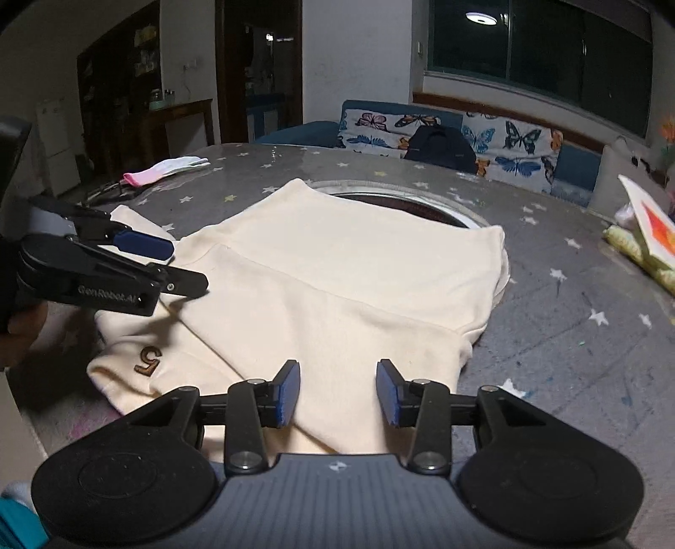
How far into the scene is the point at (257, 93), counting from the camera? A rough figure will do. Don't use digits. Three hundred centimetres
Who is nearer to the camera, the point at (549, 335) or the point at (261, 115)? The point at (549, 335)
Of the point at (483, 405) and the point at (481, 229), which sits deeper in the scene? The point at (481, 229)
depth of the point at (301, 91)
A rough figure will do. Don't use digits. One hundred ninety-five centimetres
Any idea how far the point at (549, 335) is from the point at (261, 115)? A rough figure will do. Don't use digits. Three hundred fifty-two centimetres
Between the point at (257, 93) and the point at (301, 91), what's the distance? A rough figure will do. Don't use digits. One hundred forty-eight centimetres
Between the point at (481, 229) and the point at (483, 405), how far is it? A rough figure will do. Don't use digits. Twenty-nine centimetres
